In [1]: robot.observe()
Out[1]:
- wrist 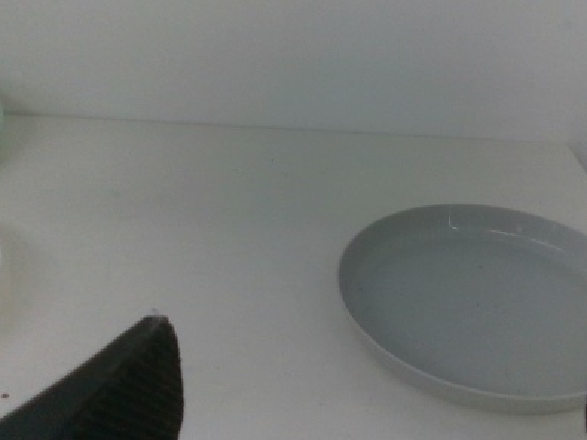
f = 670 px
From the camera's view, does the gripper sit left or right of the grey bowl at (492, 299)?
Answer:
Left.
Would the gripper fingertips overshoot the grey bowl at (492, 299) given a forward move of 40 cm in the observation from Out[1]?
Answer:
Yes.
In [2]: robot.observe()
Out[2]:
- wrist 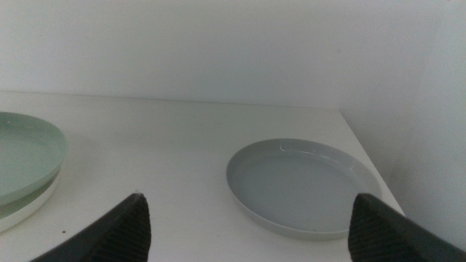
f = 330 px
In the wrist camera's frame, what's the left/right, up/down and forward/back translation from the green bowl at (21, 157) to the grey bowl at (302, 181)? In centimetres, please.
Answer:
Right 35.6 cm / down 3.1 cm / forward 0.1 cm.
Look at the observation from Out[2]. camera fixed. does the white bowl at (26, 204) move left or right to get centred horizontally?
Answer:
Right.
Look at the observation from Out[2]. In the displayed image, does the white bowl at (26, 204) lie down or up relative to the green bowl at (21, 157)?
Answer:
Down.
